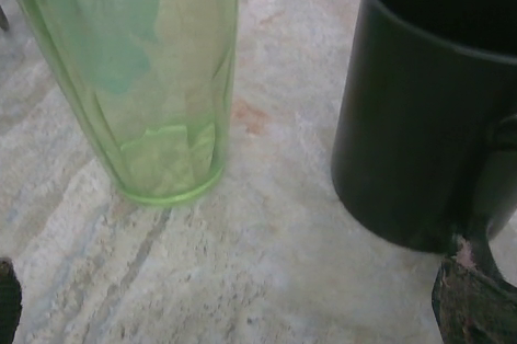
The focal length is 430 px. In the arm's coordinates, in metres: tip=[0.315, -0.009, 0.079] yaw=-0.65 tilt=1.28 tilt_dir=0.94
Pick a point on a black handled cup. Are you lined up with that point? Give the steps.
Black handled cup: pixel (454, 92)
Spot straight below the gripper: below the picture
Gap right in the picture ≈ 0.068 m
Gap up in the picture ≈ 0.051 m
Picture right, in the arm's axes = (cos(yaw), sin(yaw)) = (cos(-0.65), sin(-0.65)) = (0.796, -0.605)
Picture up, in the arm's axes = (-sin(yaw), cos(yaw)) = (0.605, 0.796)
Move = gap right · picture right + gap up · picture up = 0.068 · (0.796, -0.605) + 0.051 · (0.605, 0.796) = (0.085, -0.001) m
Goal = tip + move = (0.315, -0.009) + (0.085, -0.001) = (0.400, -0.010) m
Distance to move = √(0.085² + (-0.001)²) = 0.085 m
Lined up (within 0.02 m)? 0.085 ≥ 0.02, so no
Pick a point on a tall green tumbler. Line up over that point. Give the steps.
Tall green tumbler: pixel (125, 26)
Spot straight below the gripper: below the picture
Gap right in the picture ≈ -0.028 m
Gap up in the picture ≈ 0.067 m
Picture right, in the arm's axes = (cos(yaw), sin(yaw)) = (cos(-0.65), sin(-0.65)) = (0.796, -0.605)
Picture up, in the arm's axes = (-sin(yaw), cos(yaw)) = (0.605, 0.796)
Move = gap right · picture right + gap up · picture up = -0.028 · (0.796, -0.605) + 0.067 · (0.605, 0.796) = (0.018, 0.070) m
Goal = tip + move = (0.315, -0.009) + (0.018, 0.070) = (0.333, 0.061) m
Distance to move = √(0.018² + 0.070²) = 0.072 m
Lined up before the move (within 0.02 m)? 0.072 ≥ 0.02, so no
